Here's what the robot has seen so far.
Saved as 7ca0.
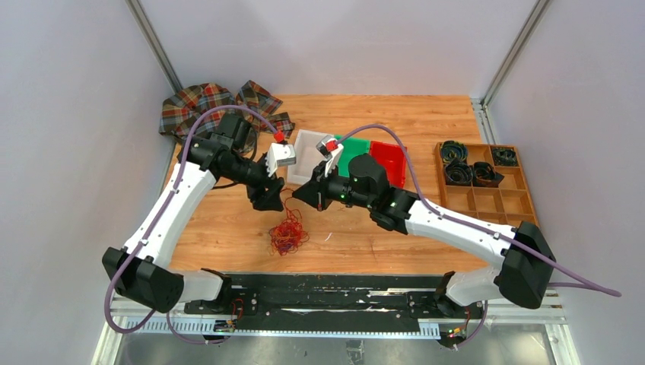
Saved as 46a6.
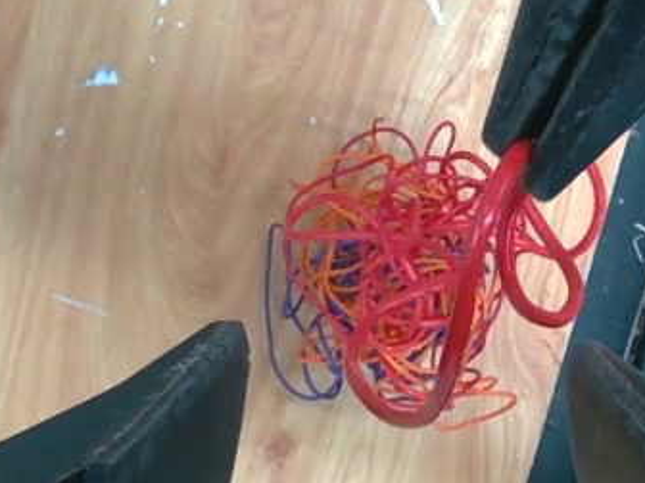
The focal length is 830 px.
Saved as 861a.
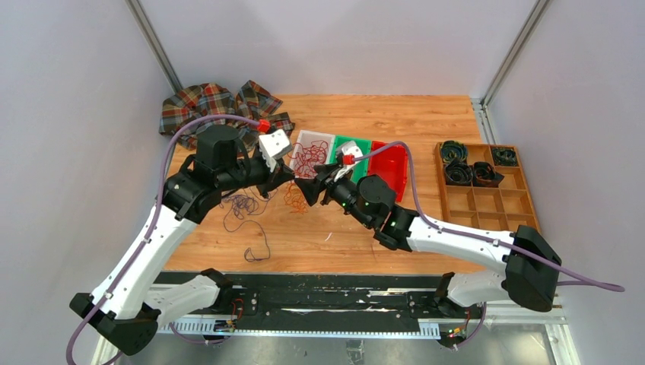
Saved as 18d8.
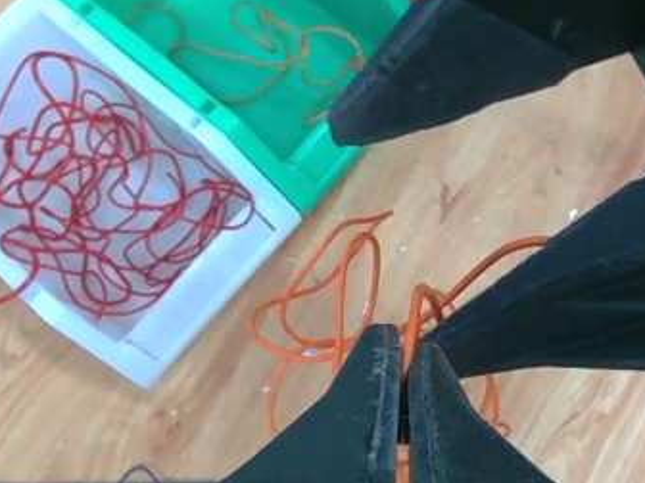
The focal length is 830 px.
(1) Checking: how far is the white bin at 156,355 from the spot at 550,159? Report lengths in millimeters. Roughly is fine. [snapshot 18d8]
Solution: About 240 mm.
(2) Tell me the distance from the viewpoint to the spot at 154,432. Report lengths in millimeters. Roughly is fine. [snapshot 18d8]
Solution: Maybe 456 mm.
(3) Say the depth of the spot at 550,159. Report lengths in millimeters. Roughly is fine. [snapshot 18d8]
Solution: It's about 465 mm away.
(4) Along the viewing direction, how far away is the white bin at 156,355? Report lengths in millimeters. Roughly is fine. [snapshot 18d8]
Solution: Looks like 430 mm.
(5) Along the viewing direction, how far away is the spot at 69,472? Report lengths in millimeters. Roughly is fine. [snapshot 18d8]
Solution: It's 456 mm away.
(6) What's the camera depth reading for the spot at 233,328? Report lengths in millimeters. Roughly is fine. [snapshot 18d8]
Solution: Estimated at 465 mm.
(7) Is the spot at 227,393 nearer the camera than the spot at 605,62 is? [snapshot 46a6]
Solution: No
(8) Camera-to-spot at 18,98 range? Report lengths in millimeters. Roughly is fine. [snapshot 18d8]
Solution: Around 463 mm.
